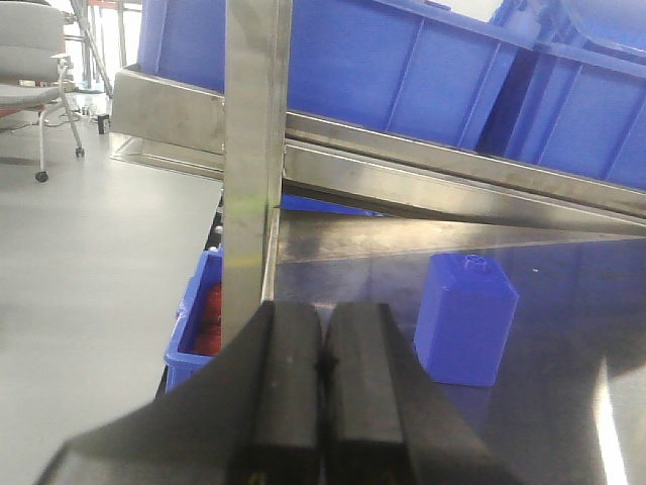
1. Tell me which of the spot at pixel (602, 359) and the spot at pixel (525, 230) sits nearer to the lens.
The spot at pixel (602, 359).
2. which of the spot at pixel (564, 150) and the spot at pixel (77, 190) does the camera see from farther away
The spot at pixel (77, 190).
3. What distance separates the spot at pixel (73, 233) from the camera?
About 1.998 m.
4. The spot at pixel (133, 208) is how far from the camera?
About 2.287 m.
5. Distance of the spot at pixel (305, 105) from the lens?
About 0.602 m.
